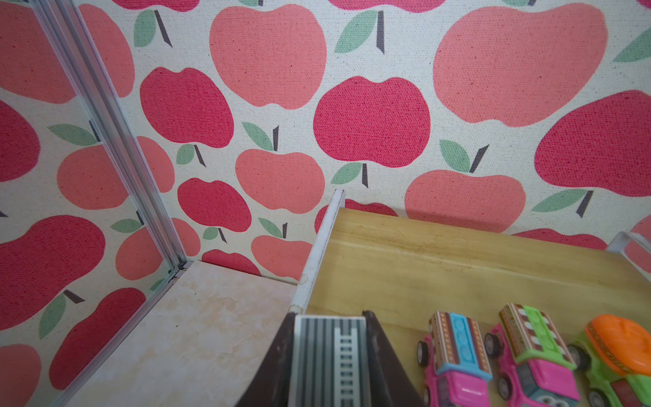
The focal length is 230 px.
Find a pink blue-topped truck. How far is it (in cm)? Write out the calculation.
Position in the image: (453, 358)
Edges: (417, 359), (487, 359)
Apparent span = 487 - 417 = 70 px
True span ≈ 4.0 cm
Distance from the camera = focal length · true span / apparent span = 230 · 4.0 / 70 = 13.1 cm
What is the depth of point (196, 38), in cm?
35.8
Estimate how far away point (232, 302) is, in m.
0.540
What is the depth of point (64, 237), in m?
0.413
